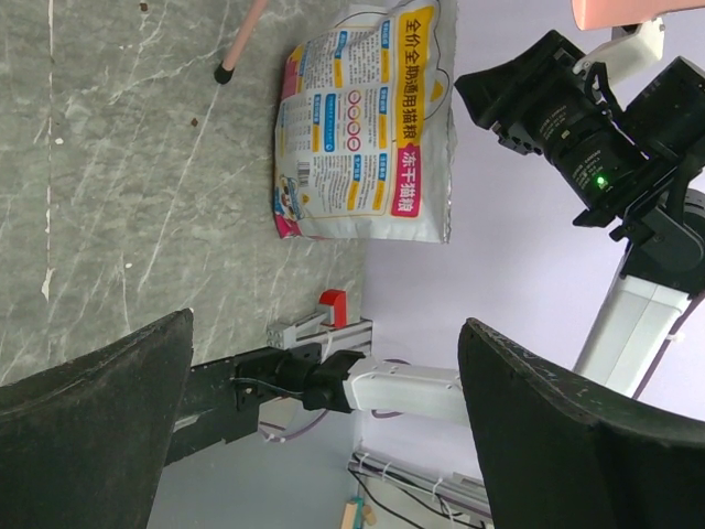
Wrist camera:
What's the depth to the point at column 21, row 154? (in inches) A rough figure will do.
Answer:
Its depth is about 16 inches.
What depth does the camera see the point at column 239, row 484 at? (in inches) A rough figure will do.
Answer:
Around 28 inches.
Depth estimate for the point at column 247, row 259, please. (in inches) A rough figure will do.
Answer:
The depth is 26 inches.
need distance the point at column 239, row 484 to the point at column 256, row 31
(in inches) A rough figure will do.
Answer:
Around 26 inches.
The point at column 421, row 249 or the point at column 100, row 148, which one's closer?
Answer:
the point at column 100, row 148
